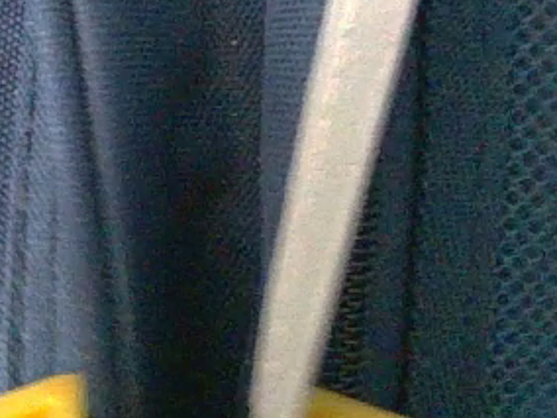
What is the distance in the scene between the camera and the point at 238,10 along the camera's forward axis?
0.100m

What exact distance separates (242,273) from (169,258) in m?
0.011

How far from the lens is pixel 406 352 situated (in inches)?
4.04

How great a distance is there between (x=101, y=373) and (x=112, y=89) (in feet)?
0.107

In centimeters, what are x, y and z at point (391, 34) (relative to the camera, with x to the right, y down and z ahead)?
(1.0, -1.6, 7.1)

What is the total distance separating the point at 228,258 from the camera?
0.103 metres

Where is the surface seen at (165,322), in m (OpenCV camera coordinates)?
(-0.014, 0.014, 0.097)

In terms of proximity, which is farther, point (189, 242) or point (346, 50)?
point (189, 242)

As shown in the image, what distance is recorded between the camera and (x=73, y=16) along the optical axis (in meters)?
0.084

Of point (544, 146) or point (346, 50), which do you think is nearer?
point (346, 50)

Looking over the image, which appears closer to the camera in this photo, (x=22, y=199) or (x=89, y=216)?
(x=89, y=216)

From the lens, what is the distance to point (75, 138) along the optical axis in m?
0.086

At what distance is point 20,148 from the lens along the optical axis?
10.7cm

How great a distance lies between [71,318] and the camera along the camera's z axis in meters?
0.090

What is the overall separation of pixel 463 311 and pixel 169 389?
3.8 cm

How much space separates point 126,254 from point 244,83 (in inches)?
1.09

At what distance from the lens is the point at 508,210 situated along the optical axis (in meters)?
0.098

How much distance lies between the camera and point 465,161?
0.311ft

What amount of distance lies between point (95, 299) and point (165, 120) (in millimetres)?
24

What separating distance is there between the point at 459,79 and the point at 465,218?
0.017 m

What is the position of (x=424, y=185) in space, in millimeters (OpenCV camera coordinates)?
(17, -3, 94)
